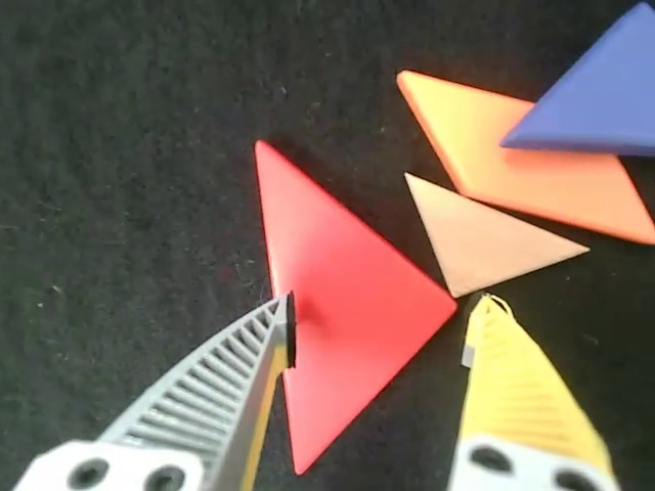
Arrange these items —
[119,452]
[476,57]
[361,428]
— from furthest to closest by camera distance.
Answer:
[361,428], [476,57], [119,452]

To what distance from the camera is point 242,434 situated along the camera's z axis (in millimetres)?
86

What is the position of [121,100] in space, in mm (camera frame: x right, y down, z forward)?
(-55, -39, 131)

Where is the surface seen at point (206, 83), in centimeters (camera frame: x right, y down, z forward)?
(-3.0, -4.3, 12.7)

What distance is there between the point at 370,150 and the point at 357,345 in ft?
0.172

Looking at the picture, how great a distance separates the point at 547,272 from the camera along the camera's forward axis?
0.412 feet

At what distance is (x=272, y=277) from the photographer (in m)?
0.134

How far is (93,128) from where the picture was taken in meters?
0.133

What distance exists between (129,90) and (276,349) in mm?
82

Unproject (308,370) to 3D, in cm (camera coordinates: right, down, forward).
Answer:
(-0.2, 3.6, 12.8)

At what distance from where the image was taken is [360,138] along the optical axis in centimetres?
12.5

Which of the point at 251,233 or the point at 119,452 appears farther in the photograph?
the point at 251,233

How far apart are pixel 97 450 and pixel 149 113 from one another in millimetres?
90

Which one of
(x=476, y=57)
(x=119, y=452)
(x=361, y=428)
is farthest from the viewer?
(x=361, y=428)

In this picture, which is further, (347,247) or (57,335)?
(57,335)

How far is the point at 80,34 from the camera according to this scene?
0.423 feet

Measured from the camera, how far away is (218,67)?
12.6cm

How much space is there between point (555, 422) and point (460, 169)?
6.2 centimetres

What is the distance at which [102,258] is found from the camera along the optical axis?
139 mm

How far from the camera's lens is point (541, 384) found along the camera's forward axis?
0.092 meters

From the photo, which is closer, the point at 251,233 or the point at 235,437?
the point at 235,437

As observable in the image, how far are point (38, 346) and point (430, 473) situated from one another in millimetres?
127

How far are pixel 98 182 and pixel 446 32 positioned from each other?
0.104 m
